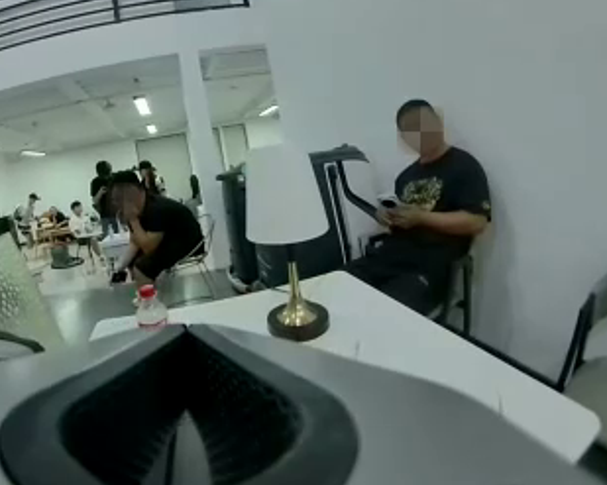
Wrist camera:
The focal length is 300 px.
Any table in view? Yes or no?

Yes.

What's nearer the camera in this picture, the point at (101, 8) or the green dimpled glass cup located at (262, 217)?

No green dimpled glass cup in view, so I can't say.

